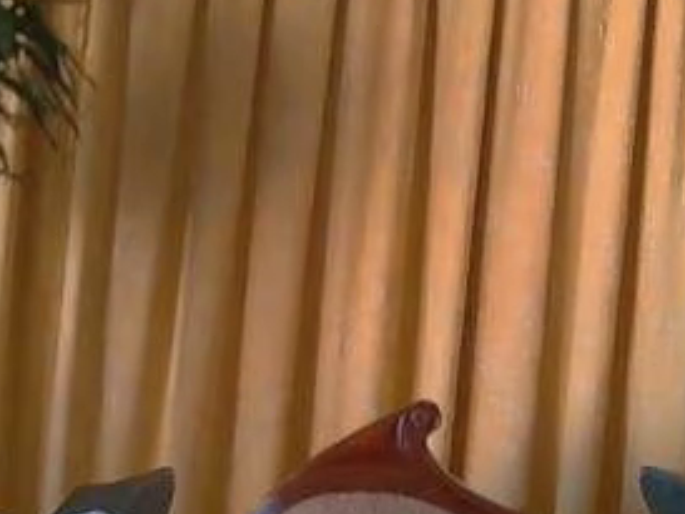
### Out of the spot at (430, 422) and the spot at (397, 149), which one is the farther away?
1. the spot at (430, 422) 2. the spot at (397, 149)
2

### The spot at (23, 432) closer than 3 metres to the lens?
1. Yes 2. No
1

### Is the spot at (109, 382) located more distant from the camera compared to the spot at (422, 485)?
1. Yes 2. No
1

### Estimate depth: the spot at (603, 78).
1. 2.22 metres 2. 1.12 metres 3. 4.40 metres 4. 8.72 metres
1

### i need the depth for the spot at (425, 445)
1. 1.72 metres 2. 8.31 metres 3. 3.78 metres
1

